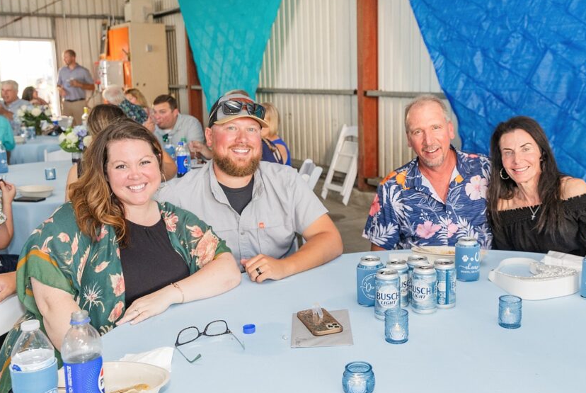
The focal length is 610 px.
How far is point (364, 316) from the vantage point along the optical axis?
5.64ft

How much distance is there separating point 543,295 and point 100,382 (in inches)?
50.4

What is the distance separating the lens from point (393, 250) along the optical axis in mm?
2482

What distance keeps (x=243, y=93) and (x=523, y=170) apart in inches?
49.4

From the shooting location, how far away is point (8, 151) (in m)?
6.12

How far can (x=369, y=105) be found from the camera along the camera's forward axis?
6.80 m

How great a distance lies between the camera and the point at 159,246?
204 cm

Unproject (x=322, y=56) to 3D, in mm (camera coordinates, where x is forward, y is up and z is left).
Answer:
(7702, 1779, -375)

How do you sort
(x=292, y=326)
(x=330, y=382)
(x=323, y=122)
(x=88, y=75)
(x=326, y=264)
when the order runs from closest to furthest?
(x=330, y=382) → (x=292, y=326) → (x=326, y=264) → (x=323, y=122) → (x=88, y=75)

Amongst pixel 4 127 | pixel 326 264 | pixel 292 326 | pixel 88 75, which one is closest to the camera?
pixel 292 326

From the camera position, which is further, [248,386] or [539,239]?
[539,239]

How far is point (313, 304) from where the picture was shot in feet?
5.96

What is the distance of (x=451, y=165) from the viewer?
266cm

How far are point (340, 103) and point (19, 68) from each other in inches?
348

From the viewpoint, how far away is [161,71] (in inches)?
467

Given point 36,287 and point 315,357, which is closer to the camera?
point 315,357

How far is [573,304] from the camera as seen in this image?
1.74 meters

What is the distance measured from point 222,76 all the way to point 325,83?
1399 millimetres

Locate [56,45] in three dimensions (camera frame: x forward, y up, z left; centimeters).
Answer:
(1327, 323, 506)

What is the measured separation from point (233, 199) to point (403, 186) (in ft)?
2.45

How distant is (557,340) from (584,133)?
3.09m

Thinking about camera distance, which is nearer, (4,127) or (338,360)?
(338,360)

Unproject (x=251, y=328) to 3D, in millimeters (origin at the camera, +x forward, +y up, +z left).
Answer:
(1637, -355, 111)
